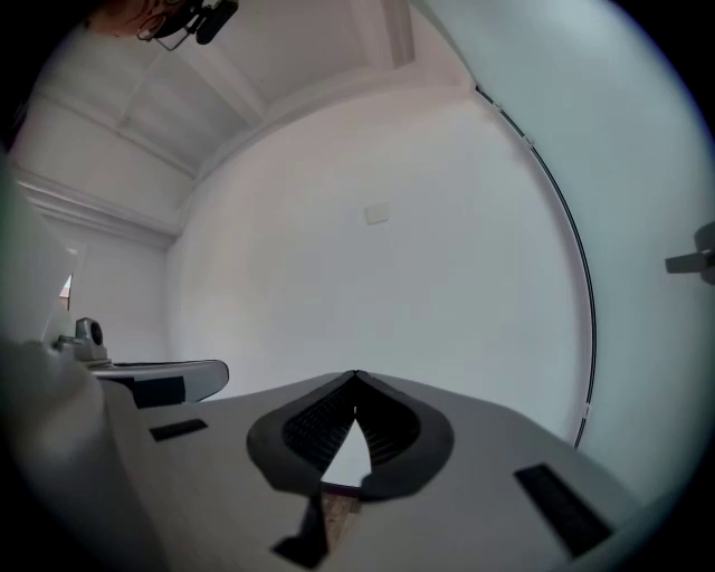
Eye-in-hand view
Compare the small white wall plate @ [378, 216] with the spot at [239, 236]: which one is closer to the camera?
The small white wall plate @ [378, 216] is closer.
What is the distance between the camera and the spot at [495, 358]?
Maybe 521 mm.
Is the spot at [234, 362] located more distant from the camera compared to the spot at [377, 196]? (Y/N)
Y.
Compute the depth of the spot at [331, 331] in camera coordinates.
Roughly 693 mm.
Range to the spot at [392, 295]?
Roughly 649 mm from the viewpoint.
